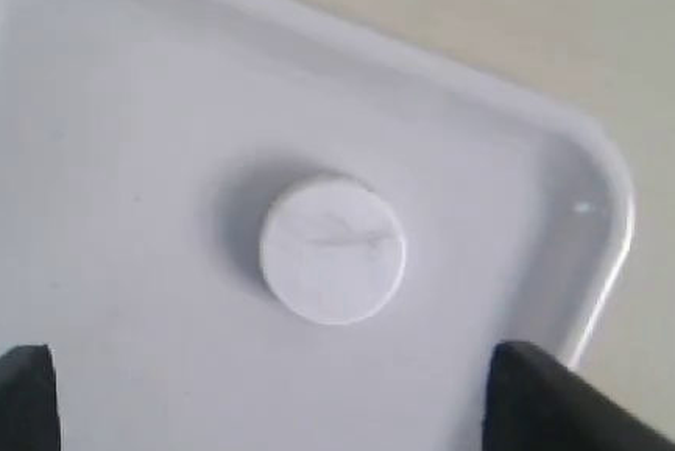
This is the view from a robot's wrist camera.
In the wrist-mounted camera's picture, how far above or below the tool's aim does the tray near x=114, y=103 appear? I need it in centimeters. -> 2.1 centimeters up
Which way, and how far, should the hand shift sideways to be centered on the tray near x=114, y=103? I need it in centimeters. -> 4.2 centimeters to the left
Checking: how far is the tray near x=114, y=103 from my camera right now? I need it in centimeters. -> 21.4 centimeters
